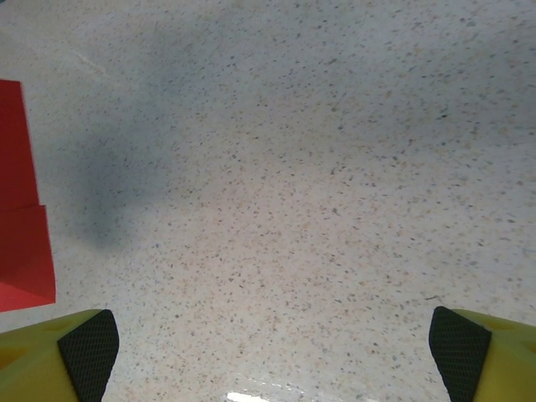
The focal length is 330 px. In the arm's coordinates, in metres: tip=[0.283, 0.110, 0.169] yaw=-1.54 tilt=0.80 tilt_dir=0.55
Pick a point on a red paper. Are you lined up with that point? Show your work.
Red paper: at (27, 268)
Where the gripper would land if lowered vertically: (376, 293)
Gap right in the picture ≈ -0.262 m
Gap up in the picture ≈ 0.021 m
Picture right, in the arm's axes = (cos(yaw), sin(yaw)) = (cos(-1.54), sin(-1.54)) = (0.031, -1.000)
Picture up, in the arm's axes = (-sin(yaw), cos(yaw)) = (1.000, 0.031)
Move = gap right * picture right + gap up * picture up = -0.262 * (0.031, -1.000) + 0.021 * (1.000, 0.031) = (0.013, 0.263) m
New position = tip + move = (0.283, 0.110) + (0.013, 0.263) = (0.296, 0.373) m
Distance to move = sqrt(0.013^2 + 0.263^2) = 0.263 m
Lined up (within 0.02 m)? 0.263 >= 0.02, so no
